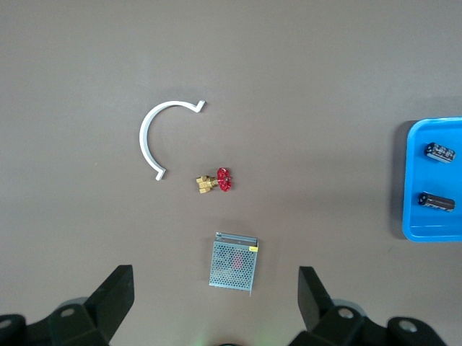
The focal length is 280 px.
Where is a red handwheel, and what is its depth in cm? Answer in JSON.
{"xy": [224, 176], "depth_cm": 59.1}
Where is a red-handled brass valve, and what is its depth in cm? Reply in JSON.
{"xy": [206, 182], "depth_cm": 61.2}
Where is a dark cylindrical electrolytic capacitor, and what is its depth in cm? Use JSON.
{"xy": [427, 200], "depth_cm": 58.6}
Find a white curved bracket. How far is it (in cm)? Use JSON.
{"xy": [196, 108], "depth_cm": 58.6}
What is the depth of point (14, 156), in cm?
65.0
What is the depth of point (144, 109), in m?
0.61
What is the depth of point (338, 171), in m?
0.62
